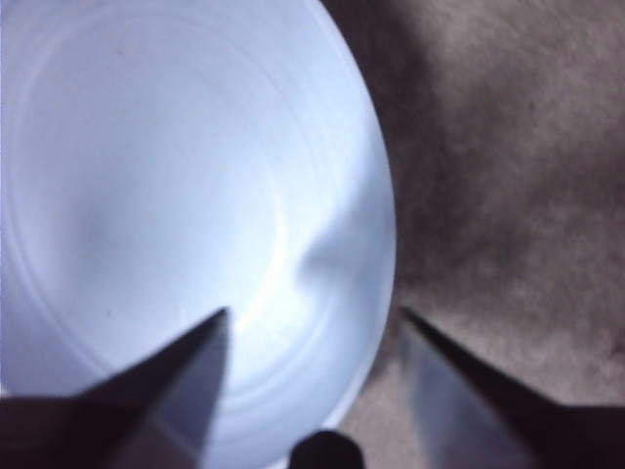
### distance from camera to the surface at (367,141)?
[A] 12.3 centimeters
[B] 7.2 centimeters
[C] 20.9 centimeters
[A]

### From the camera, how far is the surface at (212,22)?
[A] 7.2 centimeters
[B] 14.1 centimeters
[B]

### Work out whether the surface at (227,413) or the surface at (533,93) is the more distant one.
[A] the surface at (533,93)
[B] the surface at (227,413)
[B]

